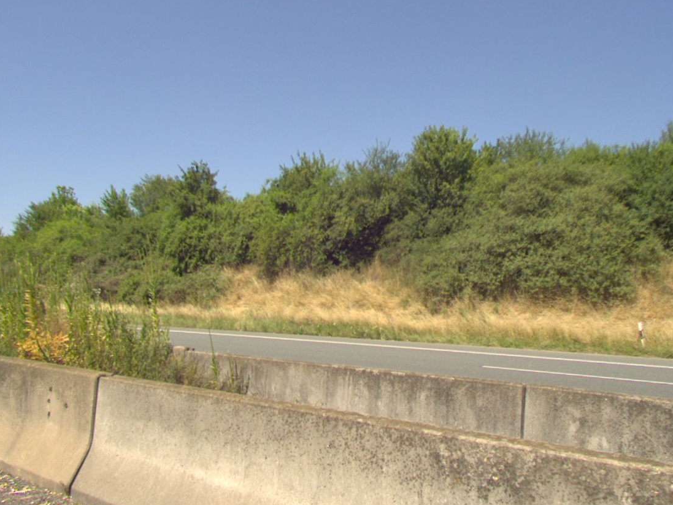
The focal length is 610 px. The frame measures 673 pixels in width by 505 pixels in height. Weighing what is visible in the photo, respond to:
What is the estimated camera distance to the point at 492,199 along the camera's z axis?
29.6 metres

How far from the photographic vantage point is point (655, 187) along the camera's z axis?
25.3 m

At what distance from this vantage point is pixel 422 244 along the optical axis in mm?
31014

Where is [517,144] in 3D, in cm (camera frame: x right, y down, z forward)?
(878, -510, 3041)

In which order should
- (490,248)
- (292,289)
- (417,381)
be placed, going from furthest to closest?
(292,289)
(490,248)
(417,381)

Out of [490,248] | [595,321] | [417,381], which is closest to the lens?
[417,381]

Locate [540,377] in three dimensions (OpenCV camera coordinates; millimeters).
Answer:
(3975, 2377, 12027)

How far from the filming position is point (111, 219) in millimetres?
53526

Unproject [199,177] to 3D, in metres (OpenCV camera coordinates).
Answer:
(-10.17, -5.35, 45.12)

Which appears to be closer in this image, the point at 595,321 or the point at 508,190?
the point at 595,321

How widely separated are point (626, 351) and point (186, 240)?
29.4 metres

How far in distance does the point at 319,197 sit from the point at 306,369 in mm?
23502

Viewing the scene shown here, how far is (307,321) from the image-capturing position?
2673 centimetres

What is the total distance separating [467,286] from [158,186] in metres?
35.0

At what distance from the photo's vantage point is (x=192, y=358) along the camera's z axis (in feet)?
21.9

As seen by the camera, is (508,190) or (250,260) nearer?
(508,190)

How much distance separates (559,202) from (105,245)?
35.6m

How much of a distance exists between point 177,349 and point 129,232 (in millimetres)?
42522

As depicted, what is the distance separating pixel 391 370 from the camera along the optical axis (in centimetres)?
1281

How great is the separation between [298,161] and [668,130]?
21.0m

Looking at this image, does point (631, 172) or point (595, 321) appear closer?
point (595, 321)

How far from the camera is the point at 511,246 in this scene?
2655 cm

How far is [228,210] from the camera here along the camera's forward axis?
40.5 m
